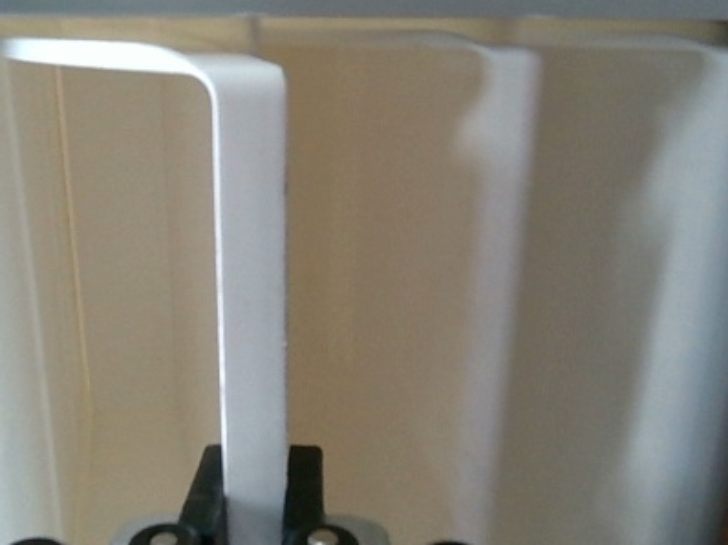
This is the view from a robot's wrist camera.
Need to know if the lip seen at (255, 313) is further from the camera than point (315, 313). Nope
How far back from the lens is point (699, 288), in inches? Depth: 8.4 in.
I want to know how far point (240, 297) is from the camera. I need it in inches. About 4.9 in from the camera.
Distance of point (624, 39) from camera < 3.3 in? Nope
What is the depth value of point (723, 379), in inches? About 8.8 in from the camera.
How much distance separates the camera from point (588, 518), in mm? Roughly 265 mm from the viewpoint.
